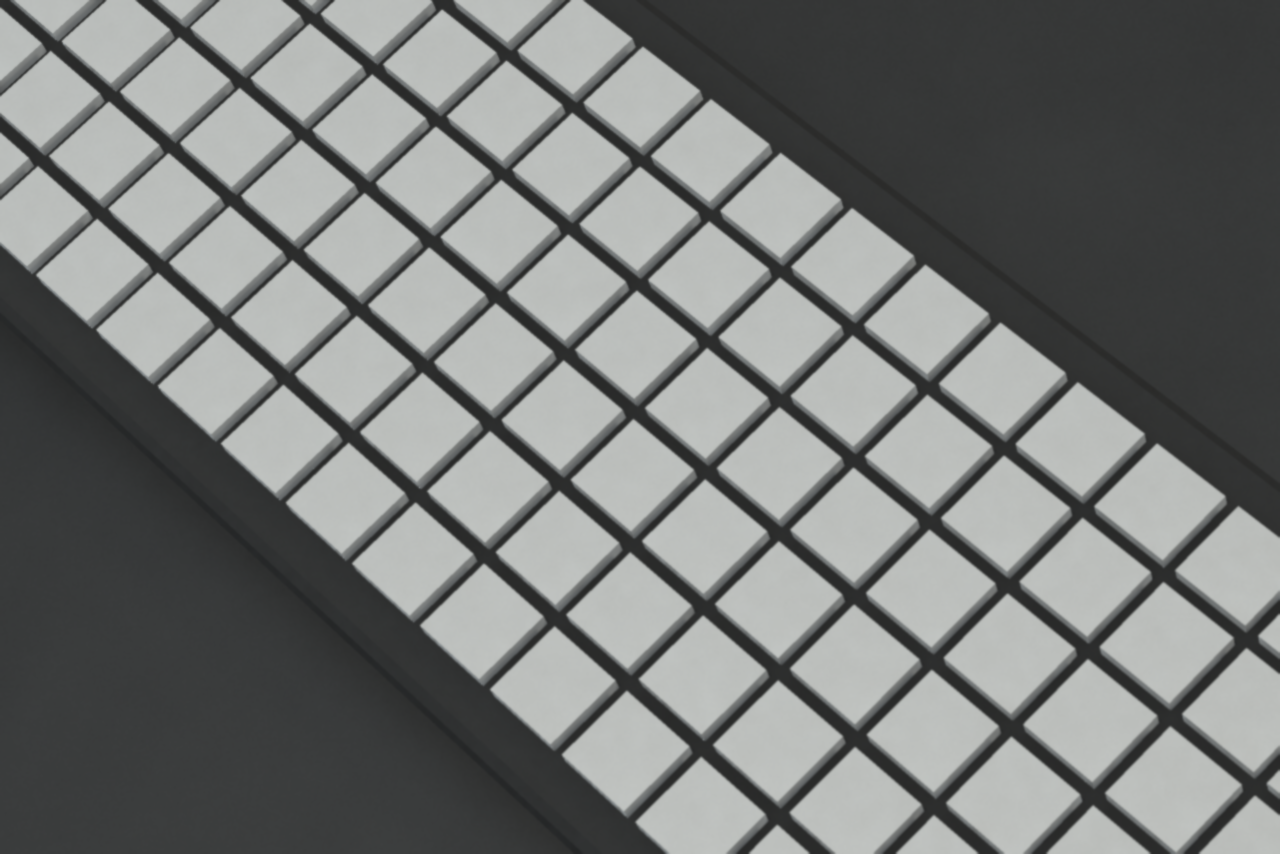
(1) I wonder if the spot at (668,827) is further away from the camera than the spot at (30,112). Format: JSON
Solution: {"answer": false}
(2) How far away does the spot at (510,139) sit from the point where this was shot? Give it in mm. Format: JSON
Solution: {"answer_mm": 730}
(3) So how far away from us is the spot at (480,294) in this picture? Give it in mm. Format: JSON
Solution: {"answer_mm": 715}
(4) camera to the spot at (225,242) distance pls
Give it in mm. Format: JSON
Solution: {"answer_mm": 733}
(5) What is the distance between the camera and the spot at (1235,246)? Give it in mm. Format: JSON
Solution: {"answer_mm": 705}
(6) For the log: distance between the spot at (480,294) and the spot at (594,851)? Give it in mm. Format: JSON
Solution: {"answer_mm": 114}
